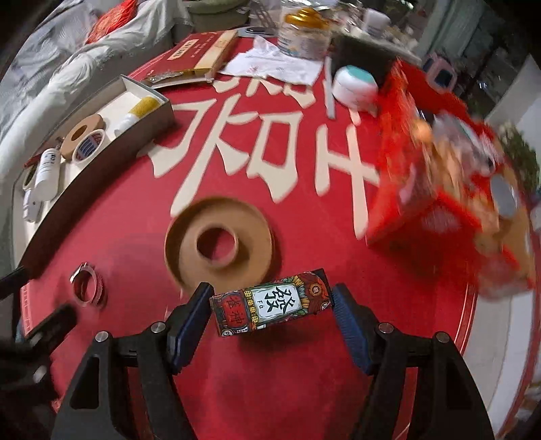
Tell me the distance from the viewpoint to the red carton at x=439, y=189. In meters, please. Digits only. 0.087
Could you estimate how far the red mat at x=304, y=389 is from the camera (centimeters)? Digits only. 12.4
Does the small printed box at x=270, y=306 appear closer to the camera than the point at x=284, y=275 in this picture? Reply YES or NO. YES
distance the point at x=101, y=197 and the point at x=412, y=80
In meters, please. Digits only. 0.434
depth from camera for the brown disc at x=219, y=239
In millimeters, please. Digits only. 161
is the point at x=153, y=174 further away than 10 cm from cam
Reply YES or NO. YES
